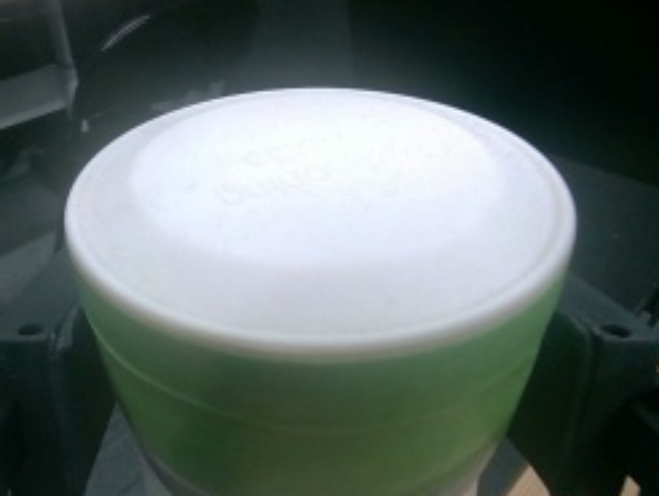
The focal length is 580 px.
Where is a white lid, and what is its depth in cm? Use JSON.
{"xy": [322, 223], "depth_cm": 7.1}
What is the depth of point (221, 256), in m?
0.07
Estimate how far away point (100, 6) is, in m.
1.92
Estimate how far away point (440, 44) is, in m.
0.98
